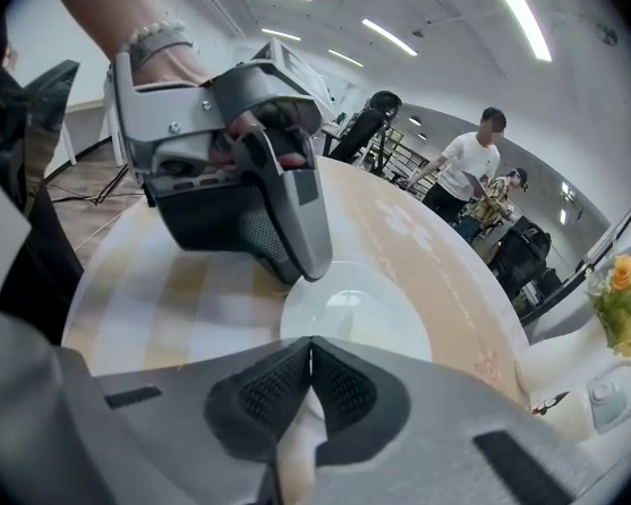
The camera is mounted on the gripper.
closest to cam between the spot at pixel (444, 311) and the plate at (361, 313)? Checking the spot at pixel (444, 311) against the plate at (361, 313), the one with less depth is the plate at (361, 313).
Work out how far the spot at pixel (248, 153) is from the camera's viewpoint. The spot at pixel (248, 153) lies at roughly 10.5 centimetres from the camera.
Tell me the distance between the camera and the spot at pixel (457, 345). The depth of the spot at pixel (457, 345) is 17.1 centimetres.
